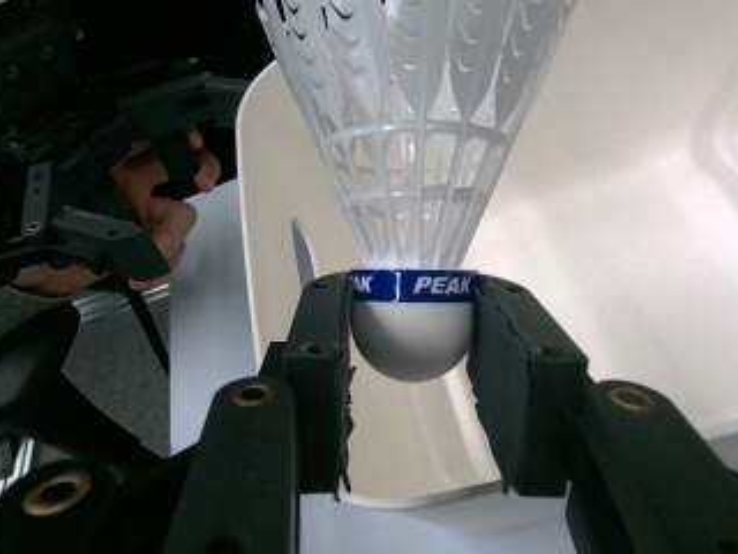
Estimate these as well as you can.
Operator: The surface at (95,250) and the shuttlecock at pixel (416,312): which is further from the camera?
Robot: The farther one is the surface at (95,250).
Operator: Where along the depth axis is the surface at (628,497), counting from the camera?
Robot: Looks like 52 millimeters.
Operator: distance from camera to the surface at (275,395)?
Robot: Maybe 65 millimeters.
Operator: How distant is the shuttlecock at pixel (416,312) from the surface at (40,349)?
Robot: roughly 297 millimeters
Operator: Judging from the image, how far is the surface at (515,465) from the surface at (614,356)?
Robot: About 200 millimeters, straight-line.
Operator: Which is nearest the camera out of the surface at (515,465) and the surface at (614,356)?
Robot: The surface at (515,465) sits closer.
Operator: Distance of the surface at (623,333) from the lens?
Robot: 250 millimeters.
